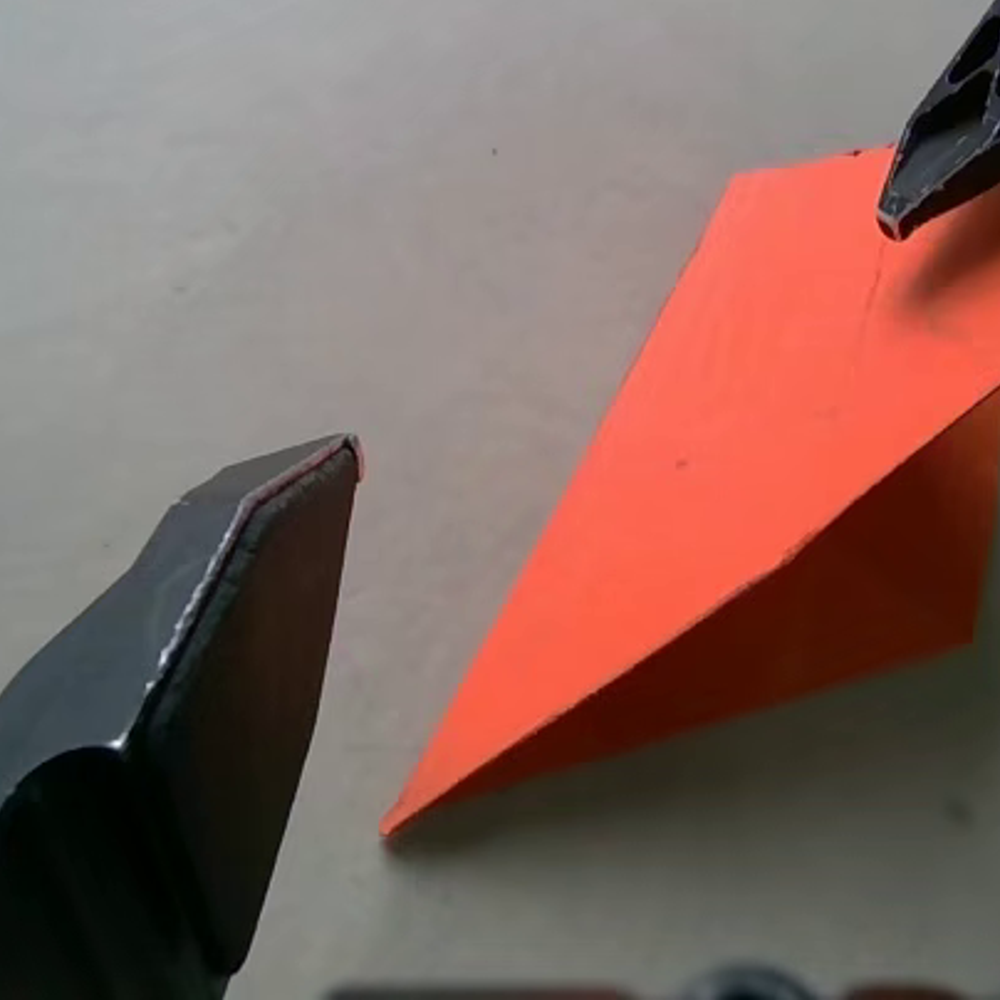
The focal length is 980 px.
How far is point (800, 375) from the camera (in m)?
0.154
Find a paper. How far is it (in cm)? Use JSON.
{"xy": [840, 382], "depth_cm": 14.8}
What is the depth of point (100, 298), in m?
0.163
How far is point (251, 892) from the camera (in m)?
0.071
